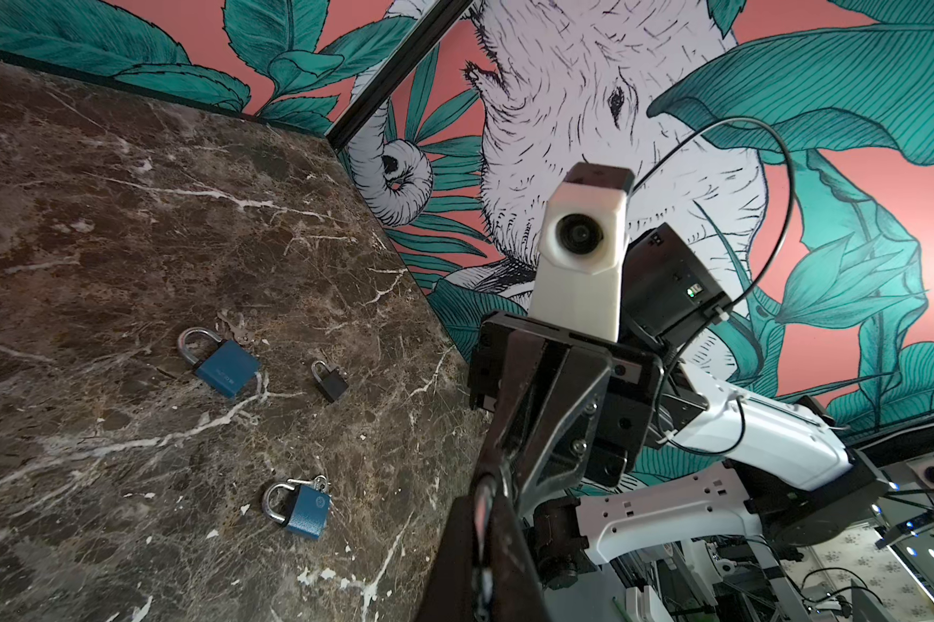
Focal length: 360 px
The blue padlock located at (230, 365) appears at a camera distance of 35.2 cm.
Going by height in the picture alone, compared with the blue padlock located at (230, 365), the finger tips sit lower.
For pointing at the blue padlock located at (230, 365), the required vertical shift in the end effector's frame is down.
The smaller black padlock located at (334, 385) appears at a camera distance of 44.5 cm.
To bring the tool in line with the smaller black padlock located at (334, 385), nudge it left.
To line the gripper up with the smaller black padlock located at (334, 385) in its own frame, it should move 17.3 cm left and 19.1 cm down.
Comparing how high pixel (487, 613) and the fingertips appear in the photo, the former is lower.
